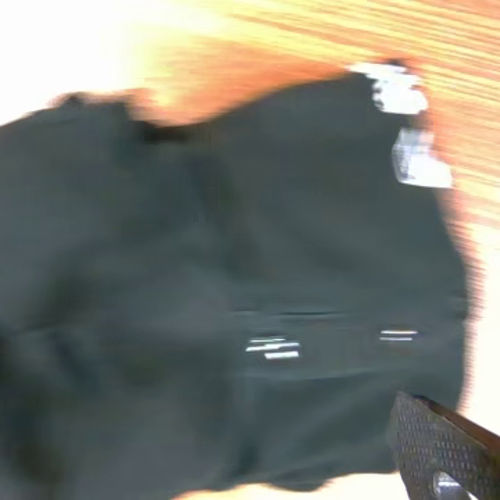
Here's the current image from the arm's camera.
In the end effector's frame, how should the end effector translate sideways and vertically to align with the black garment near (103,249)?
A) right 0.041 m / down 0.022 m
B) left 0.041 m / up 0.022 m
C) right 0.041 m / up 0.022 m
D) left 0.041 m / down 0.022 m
D) left 0.041 m / down 0.022 m
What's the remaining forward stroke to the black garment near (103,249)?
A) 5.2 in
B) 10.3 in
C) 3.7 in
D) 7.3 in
A) 5.2 in
